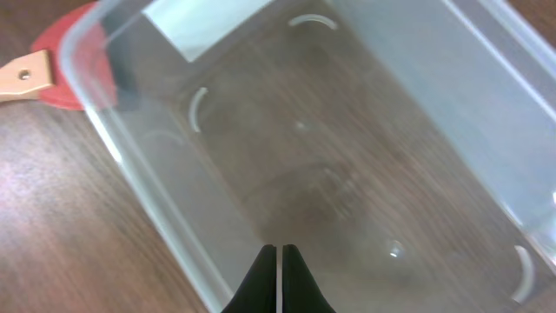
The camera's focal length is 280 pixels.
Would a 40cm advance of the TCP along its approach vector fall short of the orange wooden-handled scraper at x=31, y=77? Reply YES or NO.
NO

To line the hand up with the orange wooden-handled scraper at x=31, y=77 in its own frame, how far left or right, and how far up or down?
Go 21.7cm to the left and 3.1cm up.

